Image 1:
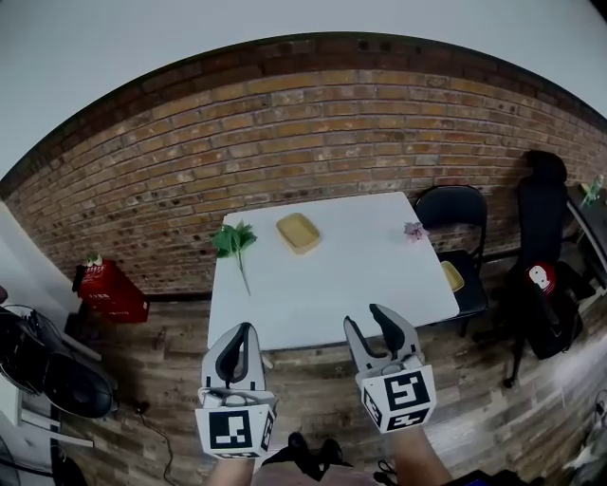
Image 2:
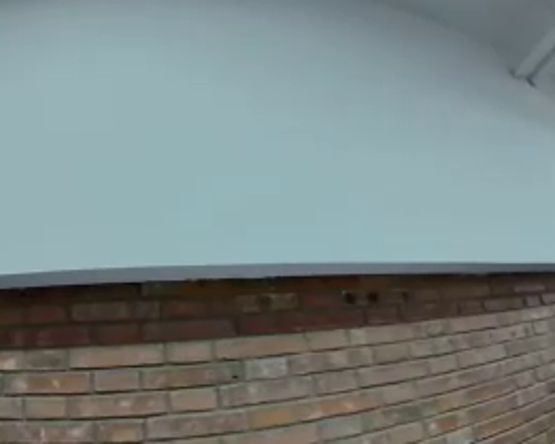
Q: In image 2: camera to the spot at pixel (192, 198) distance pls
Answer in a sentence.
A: From where the picture was taken, the spot at pixel (192, 198) is about 77.0 centimeters away.
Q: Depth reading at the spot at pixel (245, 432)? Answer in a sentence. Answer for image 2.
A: The spot at pixel (245, 432) is at a depth of 63.3 centimeters.
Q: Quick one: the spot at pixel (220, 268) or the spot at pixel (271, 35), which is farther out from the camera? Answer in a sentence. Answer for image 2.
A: Of the spot at pixel (271, 35) and the spot at pixel (220, 268), the one farther from the camera is the spot at pixel (271, 35).
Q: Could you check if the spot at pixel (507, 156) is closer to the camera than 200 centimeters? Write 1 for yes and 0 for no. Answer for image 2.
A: 1
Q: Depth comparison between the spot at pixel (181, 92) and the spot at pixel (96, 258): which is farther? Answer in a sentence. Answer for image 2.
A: Of the spot at pixel (181, 92) and the spot at pixel (96, 258), the camera is farther from the spot at pixel (181, 92).
